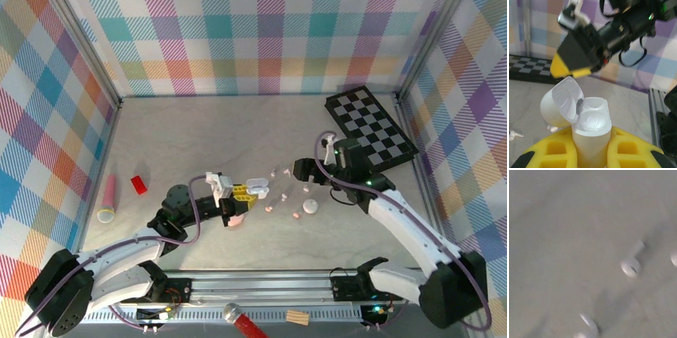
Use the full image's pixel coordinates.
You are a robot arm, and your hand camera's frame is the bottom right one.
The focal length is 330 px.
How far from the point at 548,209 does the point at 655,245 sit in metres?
0.143

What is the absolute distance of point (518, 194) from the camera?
16.25 inches

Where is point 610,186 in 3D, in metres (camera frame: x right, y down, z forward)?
(0.018, -0.069, 0.339)

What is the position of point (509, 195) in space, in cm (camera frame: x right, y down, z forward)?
(-10.3, -7.2, 42.1)

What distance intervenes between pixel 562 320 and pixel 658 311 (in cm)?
9.9

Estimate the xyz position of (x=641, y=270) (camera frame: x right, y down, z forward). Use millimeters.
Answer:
(43, 15, 291)

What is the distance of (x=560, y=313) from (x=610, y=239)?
87 mm

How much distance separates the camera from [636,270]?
0.943 ft

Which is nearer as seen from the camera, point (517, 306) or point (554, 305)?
point (554, 305)

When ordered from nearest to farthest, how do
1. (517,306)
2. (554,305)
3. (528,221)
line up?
(554,305)
(517,306)
(528,221)

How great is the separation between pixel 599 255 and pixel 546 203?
0.103 m

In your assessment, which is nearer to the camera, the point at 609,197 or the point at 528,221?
the point at 609,197

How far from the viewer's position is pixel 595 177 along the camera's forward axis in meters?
0.354

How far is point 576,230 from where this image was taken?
13.61 inches

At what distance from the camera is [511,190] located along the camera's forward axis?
42.2 centimetres

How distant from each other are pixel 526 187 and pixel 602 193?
0.114 m

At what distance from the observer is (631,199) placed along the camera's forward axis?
0.321 metres

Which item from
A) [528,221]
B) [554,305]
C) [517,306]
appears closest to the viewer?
[554,305]

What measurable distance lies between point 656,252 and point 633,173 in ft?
0.293

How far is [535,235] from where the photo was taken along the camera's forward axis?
0.376 metres

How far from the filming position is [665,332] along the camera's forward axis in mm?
263

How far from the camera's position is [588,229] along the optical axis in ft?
1.110
